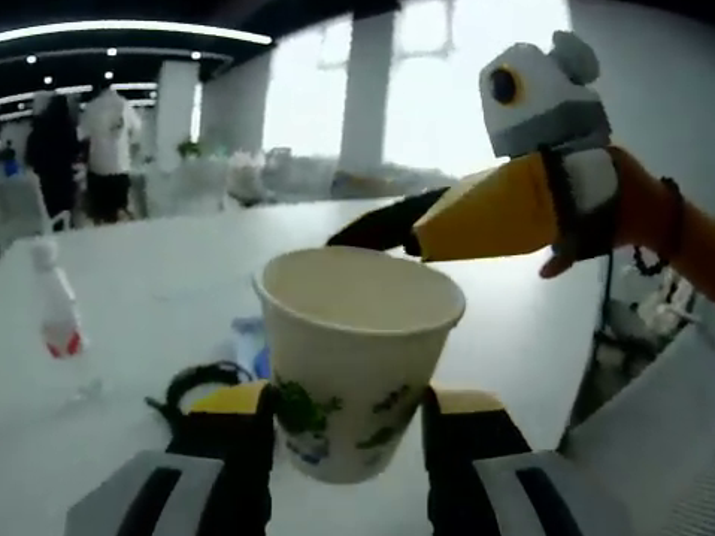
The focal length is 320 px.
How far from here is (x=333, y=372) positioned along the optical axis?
7.8 cm

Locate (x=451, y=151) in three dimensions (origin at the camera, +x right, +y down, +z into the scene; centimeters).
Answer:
(78.8, -95.3, 242.1)

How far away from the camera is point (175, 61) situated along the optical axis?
3.937m

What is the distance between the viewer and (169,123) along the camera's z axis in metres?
4.278

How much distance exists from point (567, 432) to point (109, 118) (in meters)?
2.880

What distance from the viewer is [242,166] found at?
3067mm

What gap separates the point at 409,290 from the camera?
0.117m

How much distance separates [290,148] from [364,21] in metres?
1.673

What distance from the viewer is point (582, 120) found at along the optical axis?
12.3 centimetres

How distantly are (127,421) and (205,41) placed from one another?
562.5 centimetres

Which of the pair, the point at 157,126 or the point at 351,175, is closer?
the point at 351,175

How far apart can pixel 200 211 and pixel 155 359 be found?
206.7 centimetres

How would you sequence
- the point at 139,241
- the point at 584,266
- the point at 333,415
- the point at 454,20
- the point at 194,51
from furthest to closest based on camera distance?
the point at 194,51, the point at 454,20, the point at 584,266, the point at 139,241, the point at 333,415

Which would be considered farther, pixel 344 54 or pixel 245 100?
pixel 245 100

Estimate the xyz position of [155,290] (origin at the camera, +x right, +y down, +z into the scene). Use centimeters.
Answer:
(-35.7, 4.5, 48.2)

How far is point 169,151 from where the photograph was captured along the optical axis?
4443mm

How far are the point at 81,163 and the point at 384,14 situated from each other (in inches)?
123.85

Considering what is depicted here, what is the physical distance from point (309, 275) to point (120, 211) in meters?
2.784

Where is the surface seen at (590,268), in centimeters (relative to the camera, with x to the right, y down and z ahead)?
(81.6, 1.3, 89.1)

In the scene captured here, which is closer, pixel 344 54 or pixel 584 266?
pixel 584 266

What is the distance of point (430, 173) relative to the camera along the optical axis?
8.393ft

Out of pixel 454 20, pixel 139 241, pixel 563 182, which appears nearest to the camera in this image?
pixel 563 182

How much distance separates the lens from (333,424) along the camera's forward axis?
3.40 inches
